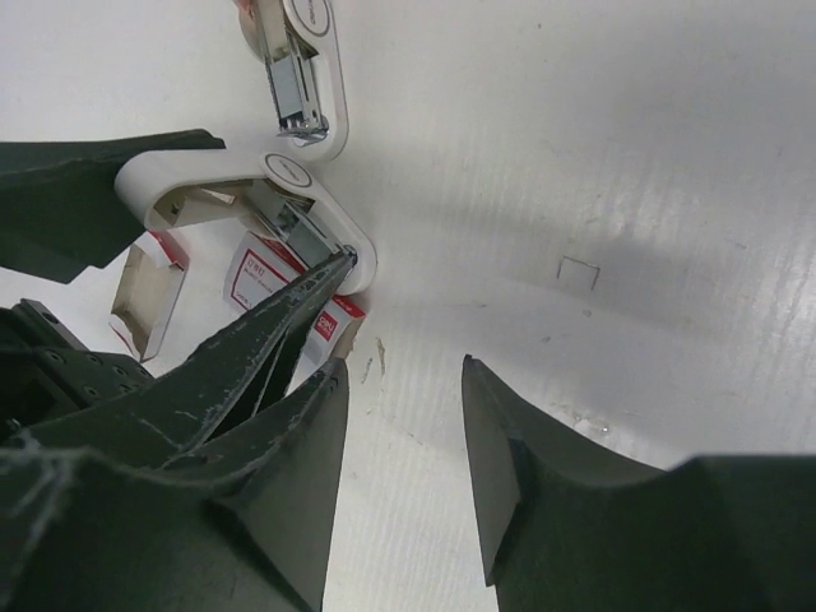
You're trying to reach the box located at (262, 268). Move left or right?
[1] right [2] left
2
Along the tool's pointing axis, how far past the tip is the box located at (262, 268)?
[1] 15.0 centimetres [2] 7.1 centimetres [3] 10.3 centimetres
2
